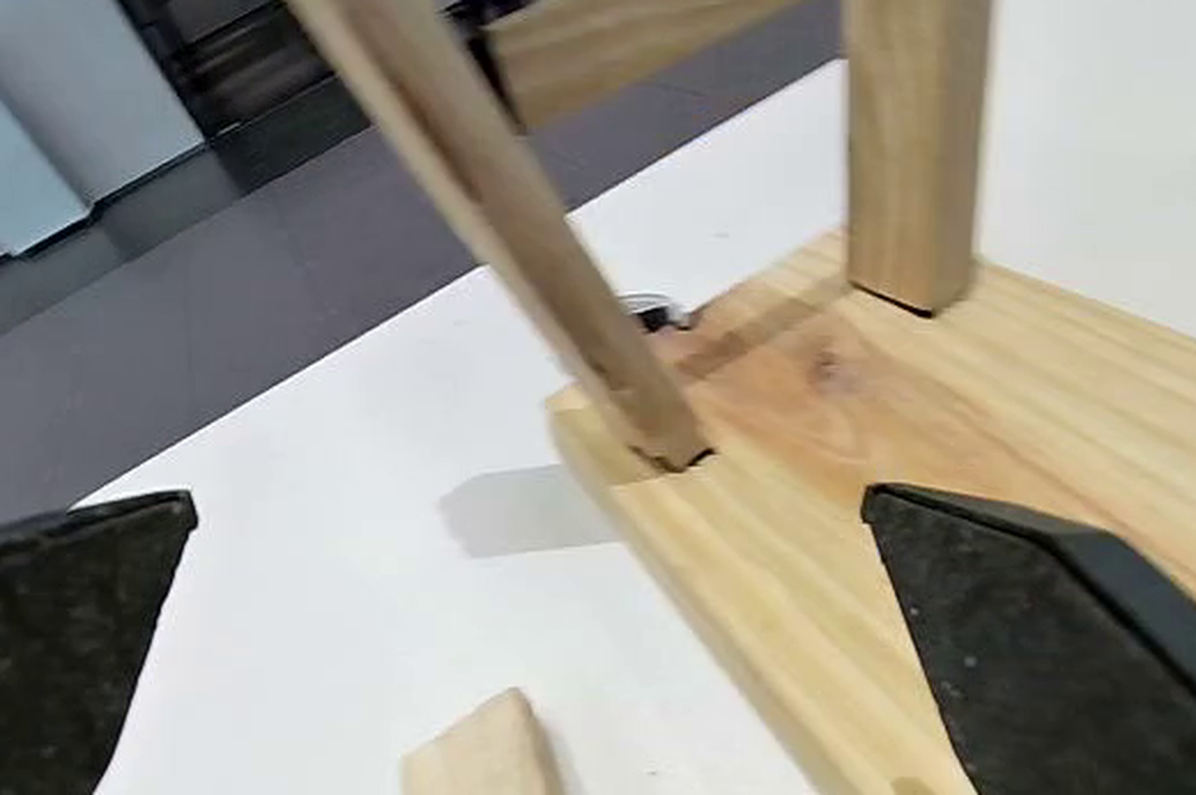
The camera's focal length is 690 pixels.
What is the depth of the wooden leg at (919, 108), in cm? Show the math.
True span: about 3.7 cm
Endpoints: (850, 102), (980, 114)
Span in pixels = sqrt((980 - 850)^2 + (114 - 102)^2) = 131 px
Depth = focal length * true span / span in pixels = 690 * 3.7 / 131 = 19.5 cm
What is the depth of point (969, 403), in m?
0.192
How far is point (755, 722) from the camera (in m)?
0.175
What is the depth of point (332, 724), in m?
0.233
